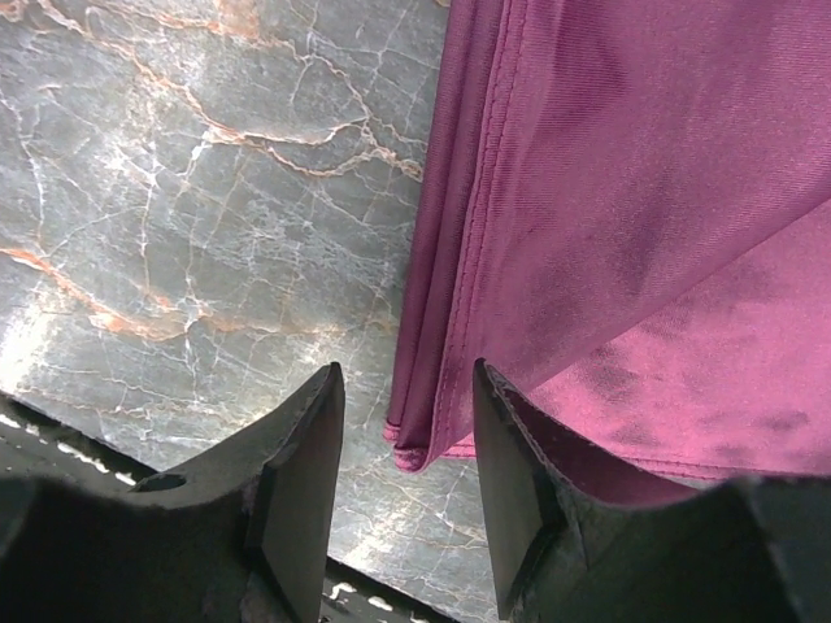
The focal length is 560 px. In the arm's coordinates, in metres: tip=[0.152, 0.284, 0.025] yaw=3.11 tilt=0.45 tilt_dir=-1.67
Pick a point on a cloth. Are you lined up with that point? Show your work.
Cloth: at (690, 236)
Going straight down, the gripper lands at: (406, 348)
Error right in the picture ≈ 0.073 m
Error up in the picture ≈ 0.035 m
Picture right, in the arm's axes = (cos(yaw), sin(yaw)) = (cos(3.11), sin(3.11)) = (-1.000, 0.032)
Picture up, in the arm's axes = (-sin(yaw), cos(yaw)) = (-0.032, -1.000)
Move = error right × picture right + error up × picture up = 0.073 × (-1.000, 0.032) + 0.035 × (-0.032, -1.000) = (-0.074, -0.033) m
New position = tip + move = (0.152, 0.284) + (-0.074, -0.033) = (0.078, 0.251) m
Length of the move = √((-0.074)² + (-0.033)²) = 0.081 m
Lined up (within 0.02 m)? 0.081 ≥ 0.02, so no
